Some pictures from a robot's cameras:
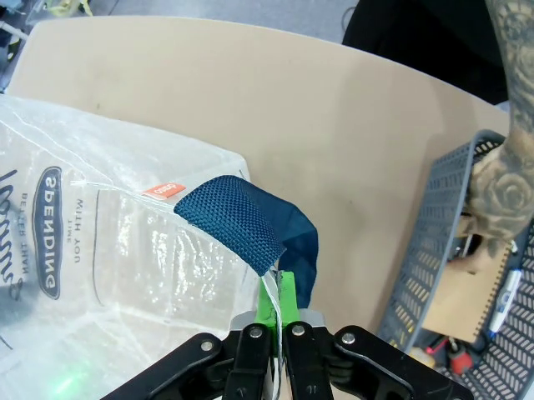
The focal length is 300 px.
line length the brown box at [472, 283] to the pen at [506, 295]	7.4 centimeters
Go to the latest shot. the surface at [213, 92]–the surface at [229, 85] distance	2.3 centimeters
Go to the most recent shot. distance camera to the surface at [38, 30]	40.4 centimeters
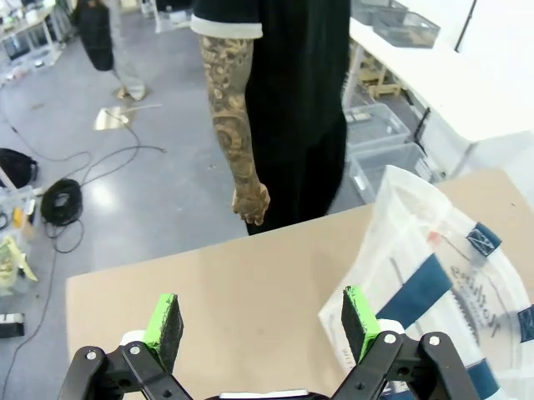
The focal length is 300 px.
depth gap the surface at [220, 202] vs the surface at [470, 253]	156.3 centimeters
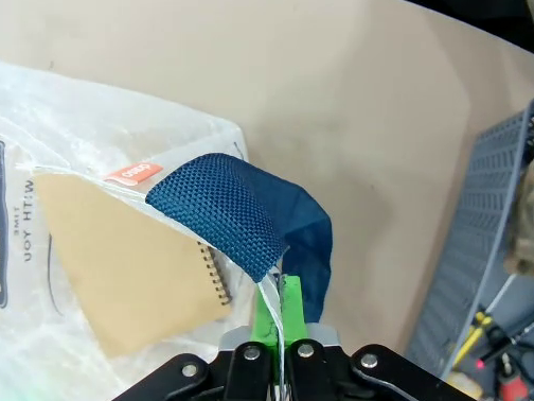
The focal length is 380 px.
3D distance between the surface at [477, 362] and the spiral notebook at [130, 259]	36.1 centimeters
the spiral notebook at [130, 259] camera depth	35.5 centimeters
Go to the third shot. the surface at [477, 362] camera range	32.1 centimeters
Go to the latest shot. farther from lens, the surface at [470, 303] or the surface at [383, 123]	The surface at [383, 123]
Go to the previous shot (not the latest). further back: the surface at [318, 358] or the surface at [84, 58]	The surface at [84, 58]
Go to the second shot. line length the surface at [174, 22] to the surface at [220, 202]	339.6 centimeters
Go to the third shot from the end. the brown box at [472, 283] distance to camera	30.9 centimeters
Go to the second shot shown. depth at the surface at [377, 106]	216.1 centimeters
